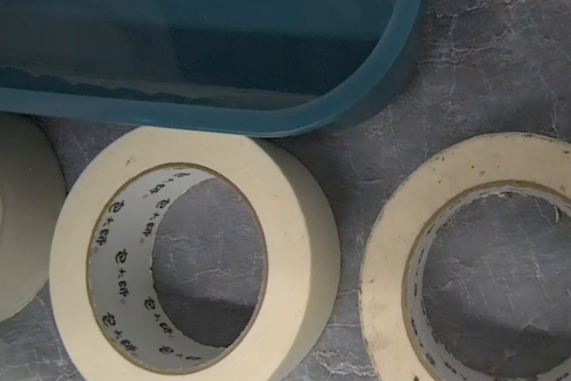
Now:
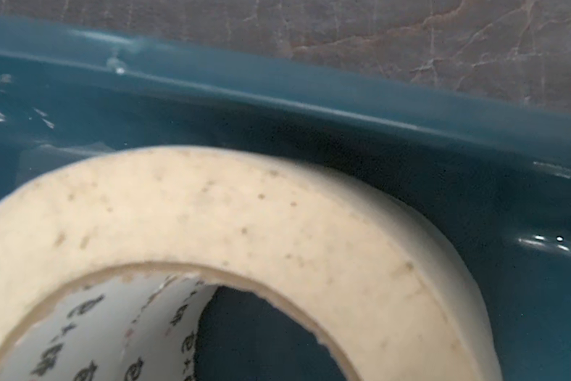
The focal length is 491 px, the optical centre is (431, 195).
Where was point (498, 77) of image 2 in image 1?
out of view
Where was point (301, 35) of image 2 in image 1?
out of view
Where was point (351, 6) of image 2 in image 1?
out of view
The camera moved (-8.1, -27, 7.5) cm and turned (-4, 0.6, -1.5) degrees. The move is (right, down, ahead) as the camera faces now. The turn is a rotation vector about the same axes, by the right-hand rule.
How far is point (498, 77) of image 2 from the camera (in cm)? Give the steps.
Match in image 1: out of view, so can't triangulate
Depth by eye ~ 16.2 cm
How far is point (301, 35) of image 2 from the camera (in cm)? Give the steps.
Match in image 1: out of view, so can't triangulate
Depth by eye ~ 17.0 cm
